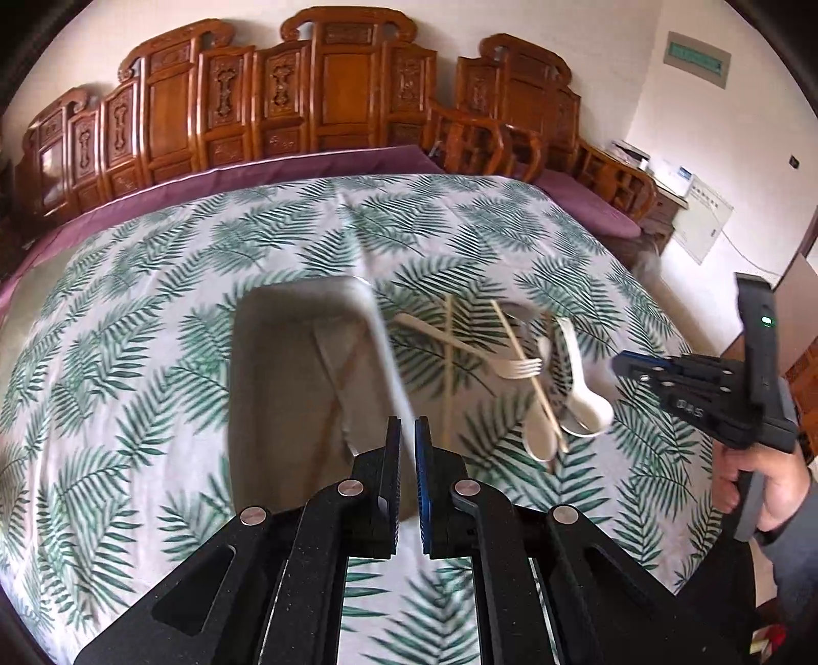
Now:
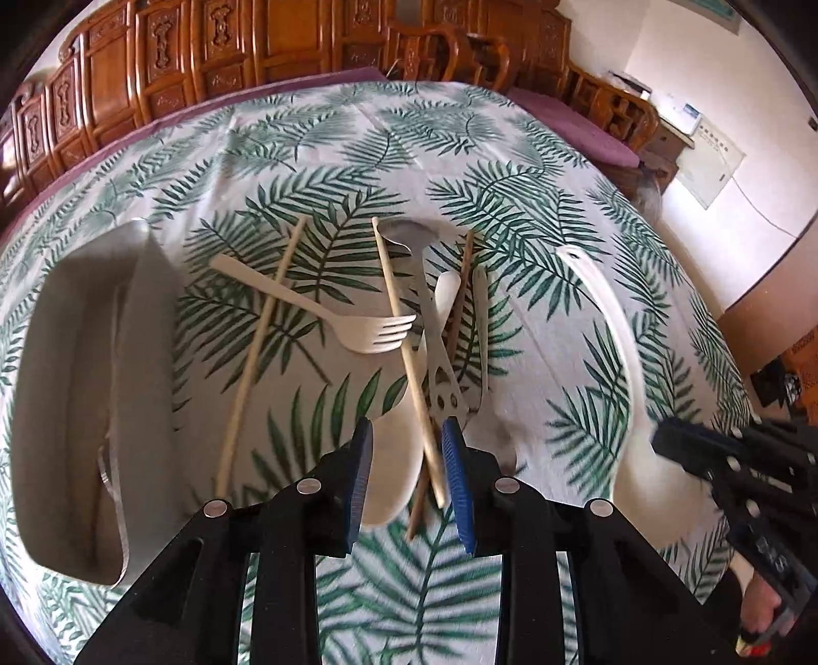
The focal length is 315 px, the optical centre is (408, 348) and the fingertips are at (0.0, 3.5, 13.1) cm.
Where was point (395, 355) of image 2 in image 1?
[527, 379]
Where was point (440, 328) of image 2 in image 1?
[546, 366]
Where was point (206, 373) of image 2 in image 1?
[415, 389]
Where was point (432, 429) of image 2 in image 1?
[555, 417]
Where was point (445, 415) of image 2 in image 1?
[558, 409]
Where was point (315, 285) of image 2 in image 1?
[471, 340]
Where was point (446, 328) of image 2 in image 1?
[547, 367]
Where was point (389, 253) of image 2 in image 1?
[509, 324]
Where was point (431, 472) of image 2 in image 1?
[559, 439]
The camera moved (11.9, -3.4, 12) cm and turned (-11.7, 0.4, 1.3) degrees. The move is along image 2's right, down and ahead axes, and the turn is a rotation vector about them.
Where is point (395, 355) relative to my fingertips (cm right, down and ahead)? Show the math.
In image 1: (527, 379)
Lens distortion: small
With the camera's turn undone = (527, 379) rotated by (11.7, -0.4, -1.3) degrees = (525, 312)
Shift in x = 525 − 395 = 130 px
Pixels from centre = 525 − 408 = 117 px
Depth = (focal length × move right − pixels from centre × move ahead) ÷ shift = (315 × 11.9 − 117 × 12) ÷ 130 = (3748.5 − 1404) ÷ 130 = 2344.5 ÷ 130 = 18.0 cm
Right of the camera = (x − centre x) × depth ÷ focal length = (395 − 408) × 18.0 ÷ 315 = -0.7 cm
Down from the camera = (y − centre y) × depth ÷ focal length = (355 − 348) × 18.0 ÷ 315 = 0.4 cm
Offset = (right, down, depth) − fingertips = (-0.7, 0.4, 18.0) − (0.0, 3.5, 13.1) = (-0.7, -3.1, 4.9) cm
Is that point where the fingertips would close? no
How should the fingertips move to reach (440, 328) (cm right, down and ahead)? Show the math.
In image 1: (546, 366)
Lens distortion: too large to triangulate
Depth by eye ≈ 17.5 cm
Right of the camera = (x − centre x) × depth ÷ focal length = (440 − 408) × 17.5 ÷ 315 = 1.8 cm
Down from the camera = (y − centre y) × depth ÷ focal length = (328 − 348) × 17.5 ÷ 315 = -1.1 cm
Offset = (right, down, depth) − fingertips = (1.8, -1.1, 17.5) − (0.0, 3.5, 13.1) = (1.8, -4.6, 4.4) cm
Is that point where the fingertips would close? no
